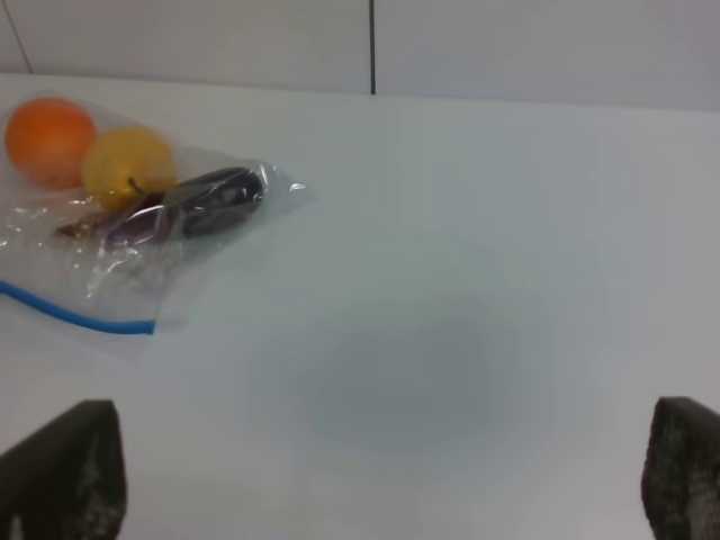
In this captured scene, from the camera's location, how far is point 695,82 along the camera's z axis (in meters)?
0.595

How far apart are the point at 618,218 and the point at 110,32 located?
0.473m

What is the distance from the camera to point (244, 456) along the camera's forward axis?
0.422 metres

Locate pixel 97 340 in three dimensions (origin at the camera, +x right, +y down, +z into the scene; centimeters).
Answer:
(-18.7, 4.8, 49.2)

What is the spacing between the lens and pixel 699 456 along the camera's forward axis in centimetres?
10.2

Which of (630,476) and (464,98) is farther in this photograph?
(464,98)

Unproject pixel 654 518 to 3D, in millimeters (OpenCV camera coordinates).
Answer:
(51, 42, 117)

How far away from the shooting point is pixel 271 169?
23.17 inches

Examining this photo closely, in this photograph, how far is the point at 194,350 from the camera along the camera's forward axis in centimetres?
48.5

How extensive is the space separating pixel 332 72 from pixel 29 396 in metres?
0.372

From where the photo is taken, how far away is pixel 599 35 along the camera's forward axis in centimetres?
56.9

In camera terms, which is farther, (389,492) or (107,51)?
(107,51)

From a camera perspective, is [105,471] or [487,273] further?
[487,273]

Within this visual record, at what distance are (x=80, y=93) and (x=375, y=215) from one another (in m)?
0.322

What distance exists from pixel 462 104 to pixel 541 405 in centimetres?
33.1

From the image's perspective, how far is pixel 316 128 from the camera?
0.631 metres

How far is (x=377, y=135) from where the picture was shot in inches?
24.61
